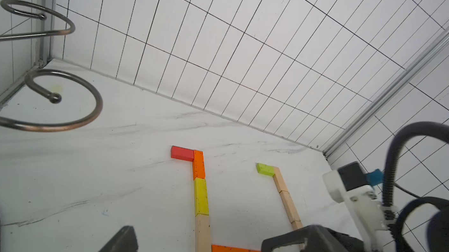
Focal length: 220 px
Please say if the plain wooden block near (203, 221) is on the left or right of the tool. left
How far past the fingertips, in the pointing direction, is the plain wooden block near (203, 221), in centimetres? 25.2
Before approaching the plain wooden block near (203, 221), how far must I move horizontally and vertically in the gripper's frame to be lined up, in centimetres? left: 2.9, down: 31.6
